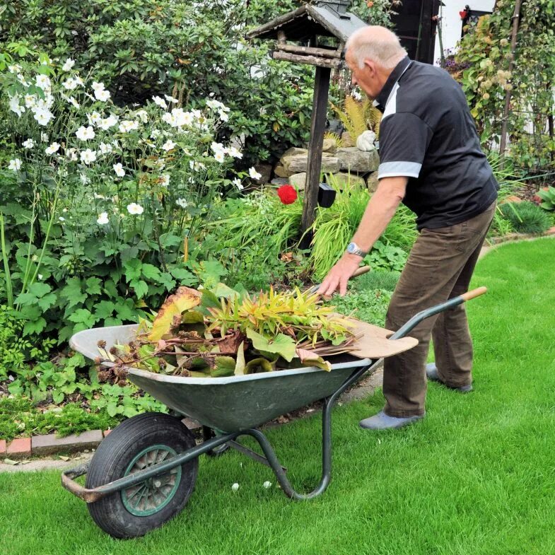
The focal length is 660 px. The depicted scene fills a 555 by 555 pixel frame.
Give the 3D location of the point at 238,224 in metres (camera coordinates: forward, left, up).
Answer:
(4.99, 0.29, 0.40)

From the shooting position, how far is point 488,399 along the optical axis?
334cm

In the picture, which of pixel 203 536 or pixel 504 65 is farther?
pixel 504 65

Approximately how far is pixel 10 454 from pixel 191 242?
1493 millimetres

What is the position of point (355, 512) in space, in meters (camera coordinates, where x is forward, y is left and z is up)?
(2.40, -0.28, -0.85)

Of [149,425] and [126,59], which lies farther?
[126,59]

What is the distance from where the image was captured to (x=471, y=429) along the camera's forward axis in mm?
3020

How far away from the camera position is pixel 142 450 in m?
2.22

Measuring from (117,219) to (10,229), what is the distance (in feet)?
2.48

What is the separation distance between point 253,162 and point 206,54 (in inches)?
44.7

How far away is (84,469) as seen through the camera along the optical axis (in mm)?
2346

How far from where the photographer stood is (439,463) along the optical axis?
271 cm

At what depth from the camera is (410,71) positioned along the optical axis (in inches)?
107

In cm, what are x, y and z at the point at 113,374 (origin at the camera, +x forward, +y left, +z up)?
(290, 72, -42)

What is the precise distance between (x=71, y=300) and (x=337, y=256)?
7.49ft

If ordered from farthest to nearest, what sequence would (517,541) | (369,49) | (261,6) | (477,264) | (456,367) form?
(261,6) → (477,264) → (456,367) → (369,49) → (517,541)

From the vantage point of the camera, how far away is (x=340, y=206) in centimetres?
553

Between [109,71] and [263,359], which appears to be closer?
[263,359]

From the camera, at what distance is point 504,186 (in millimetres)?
7008

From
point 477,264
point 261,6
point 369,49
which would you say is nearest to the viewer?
point 369,49

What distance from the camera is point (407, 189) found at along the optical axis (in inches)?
114

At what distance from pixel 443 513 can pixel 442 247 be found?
1.11 m

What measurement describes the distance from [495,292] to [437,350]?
1.64m
